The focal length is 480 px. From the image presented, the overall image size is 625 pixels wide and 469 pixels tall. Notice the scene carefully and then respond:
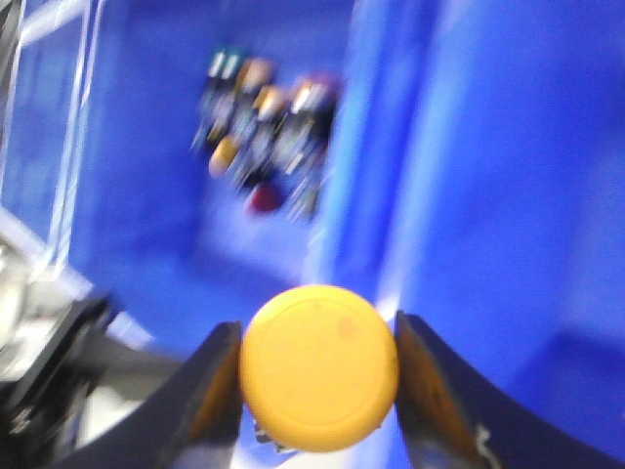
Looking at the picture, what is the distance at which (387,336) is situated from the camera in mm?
104

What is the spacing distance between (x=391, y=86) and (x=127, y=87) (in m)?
0.394

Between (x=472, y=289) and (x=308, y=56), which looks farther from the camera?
(x=308, y=56)

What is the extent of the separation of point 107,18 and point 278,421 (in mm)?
508

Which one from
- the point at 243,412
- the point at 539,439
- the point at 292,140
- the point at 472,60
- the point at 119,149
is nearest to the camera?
the point at 539,439

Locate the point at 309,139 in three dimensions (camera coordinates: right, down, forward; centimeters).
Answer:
(-0.6, -7.2, 40.5)

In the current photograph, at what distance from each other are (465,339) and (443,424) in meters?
0.139

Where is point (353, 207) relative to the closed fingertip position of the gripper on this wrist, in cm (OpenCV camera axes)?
(1.5, -3.9, 9.3)

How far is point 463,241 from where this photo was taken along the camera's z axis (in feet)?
0.621

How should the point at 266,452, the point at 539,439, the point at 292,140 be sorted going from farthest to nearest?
the point at 292,140, the point at 266,452, the point at 539,439

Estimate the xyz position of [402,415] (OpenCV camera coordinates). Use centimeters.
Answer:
(1.6, 3.4, 8.6)

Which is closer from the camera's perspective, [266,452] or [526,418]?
[526,418]

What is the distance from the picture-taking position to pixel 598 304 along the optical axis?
0.270 meters

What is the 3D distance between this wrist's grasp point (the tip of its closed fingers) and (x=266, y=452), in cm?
13.7

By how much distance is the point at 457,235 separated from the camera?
0.186 m

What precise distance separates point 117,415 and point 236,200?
32.6cm

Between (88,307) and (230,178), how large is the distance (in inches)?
10.41

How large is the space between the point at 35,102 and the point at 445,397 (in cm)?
66.4

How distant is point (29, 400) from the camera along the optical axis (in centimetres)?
21.4

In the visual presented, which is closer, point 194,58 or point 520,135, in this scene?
point 520,135

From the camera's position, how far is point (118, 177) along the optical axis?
1.737 ft

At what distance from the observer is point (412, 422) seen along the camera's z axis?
0.078m

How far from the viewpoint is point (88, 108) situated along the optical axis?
19.74 inches

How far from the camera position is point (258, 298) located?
1.579 ft

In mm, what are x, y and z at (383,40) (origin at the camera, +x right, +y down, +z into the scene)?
(29, -80, 208)

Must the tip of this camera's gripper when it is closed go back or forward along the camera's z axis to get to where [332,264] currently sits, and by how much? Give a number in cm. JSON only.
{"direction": "forward", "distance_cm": 9.0}

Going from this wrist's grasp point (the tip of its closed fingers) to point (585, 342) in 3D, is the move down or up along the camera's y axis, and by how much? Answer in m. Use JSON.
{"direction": "down", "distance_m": 0.035}
